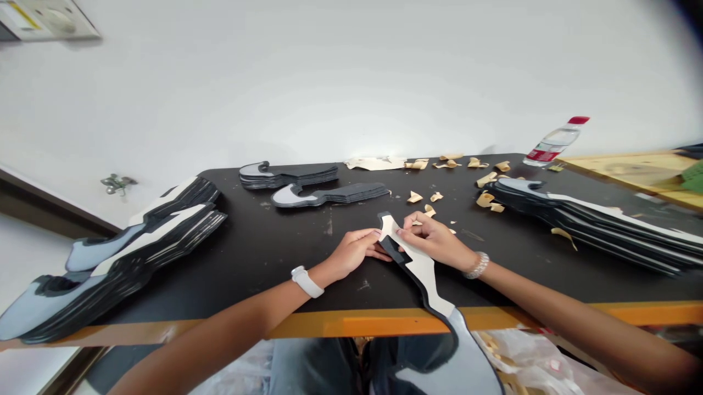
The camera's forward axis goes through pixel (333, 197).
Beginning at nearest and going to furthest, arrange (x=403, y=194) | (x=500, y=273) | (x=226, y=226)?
(x=500, y=273) < (x=226, y=226) < (x=403, y=194)

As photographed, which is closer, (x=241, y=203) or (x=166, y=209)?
(x=166, y=209)

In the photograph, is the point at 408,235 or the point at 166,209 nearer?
the point at 408,235

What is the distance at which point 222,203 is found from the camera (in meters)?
0.525

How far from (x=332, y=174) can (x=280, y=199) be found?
0.196 metres

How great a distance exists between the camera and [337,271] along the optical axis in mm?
243

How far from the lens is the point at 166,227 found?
32.6 centimetres

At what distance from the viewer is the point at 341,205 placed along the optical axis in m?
0.446

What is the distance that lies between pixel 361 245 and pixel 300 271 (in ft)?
0.321

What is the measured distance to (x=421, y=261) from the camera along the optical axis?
0.845 ft

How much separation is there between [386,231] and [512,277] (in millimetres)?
164

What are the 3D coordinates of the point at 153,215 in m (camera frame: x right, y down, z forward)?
(-0.367, 0.048, 0.357)

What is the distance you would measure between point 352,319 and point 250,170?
0.528 meters

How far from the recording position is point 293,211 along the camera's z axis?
43.7 centimetres

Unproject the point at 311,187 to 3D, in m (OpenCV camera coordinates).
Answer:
(-0.072, -0.042, 0.541)

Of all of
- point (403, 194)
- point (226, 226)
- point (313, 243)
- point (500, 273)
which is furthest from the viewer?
point (403, 194)

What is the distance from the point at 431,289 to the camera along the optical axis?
9.46 inches

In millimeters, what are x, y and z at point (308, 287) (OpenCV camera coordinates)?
(-33, 155, 228)

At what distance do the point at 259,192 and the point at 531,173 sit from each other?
91.2cm

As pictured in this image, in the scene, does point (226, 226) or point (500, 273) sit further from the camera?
point (226, 226)

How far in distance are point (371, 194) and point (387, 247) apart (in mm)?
216

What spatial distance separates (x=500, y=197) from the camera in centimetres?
42.0

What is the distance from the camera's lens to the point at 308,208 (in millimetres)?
443
